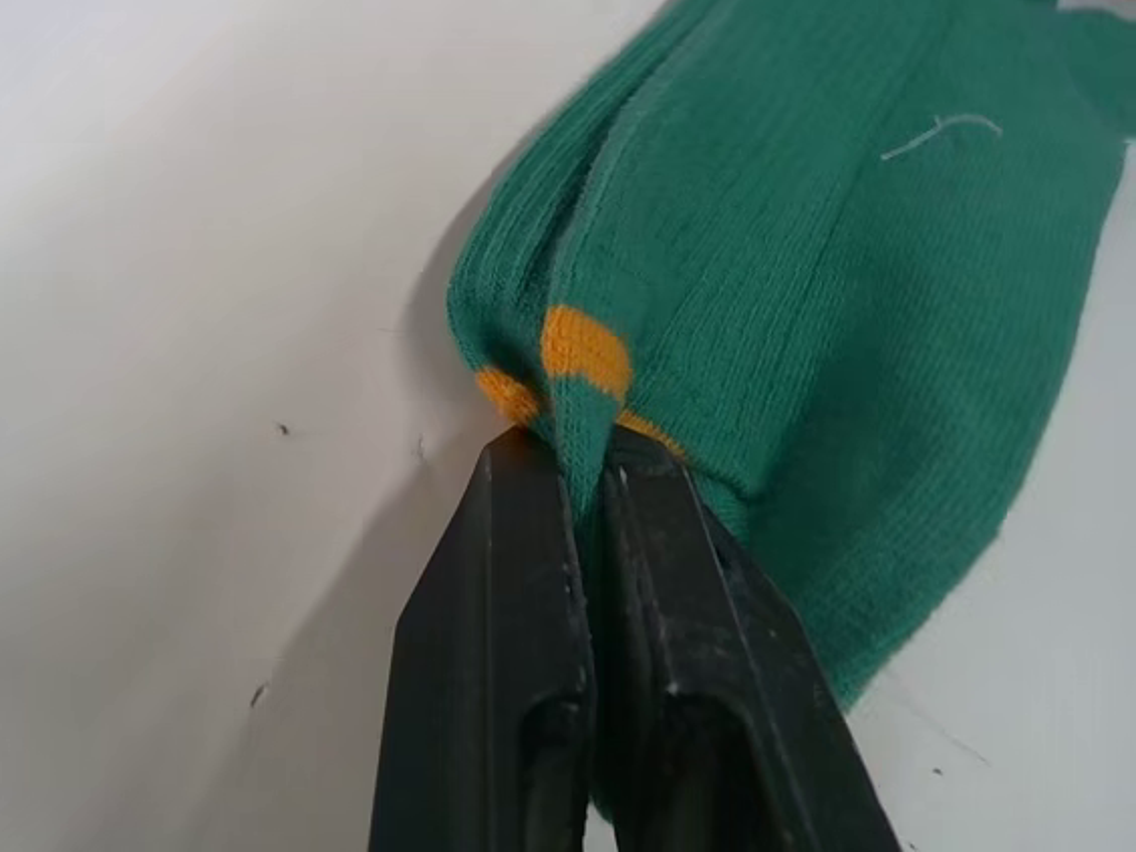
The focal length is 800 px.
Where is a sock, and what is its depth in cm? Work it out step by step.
Location: (820, 262)
Opposite edges: (622, 109), (1055, 396)
Size in the image = sqrt((1055 - 622)^2 + (396 - 109)^2) = 519 px
Physical size: about 7.4 cm
Depth = focal length * physical size / size in the image = 800 * 7.4 / 519 = 11.4 cm
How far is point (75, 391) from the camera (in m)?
0.105
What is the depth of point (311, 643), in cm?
10.1
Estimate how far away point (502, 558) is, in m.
0.066
